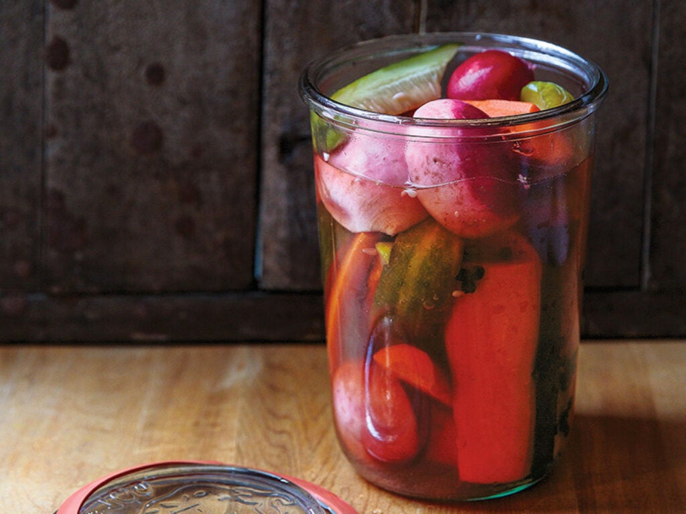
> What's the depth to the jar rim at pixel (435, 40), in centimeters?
approximately 54.5 centimeters
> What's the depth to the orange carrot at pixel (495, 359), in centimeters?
approximately 49.7 centimeters
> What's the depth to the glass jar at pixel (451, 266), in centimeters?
approximately 48.0 centimeters
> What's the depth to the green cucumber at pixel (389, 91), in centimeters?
approximately 50.9 centimeters
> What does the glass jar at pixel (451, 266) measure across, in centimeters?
approximately 9.0 centimeters
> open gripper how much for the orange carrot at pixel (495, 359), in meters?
approximately 0.029 meters
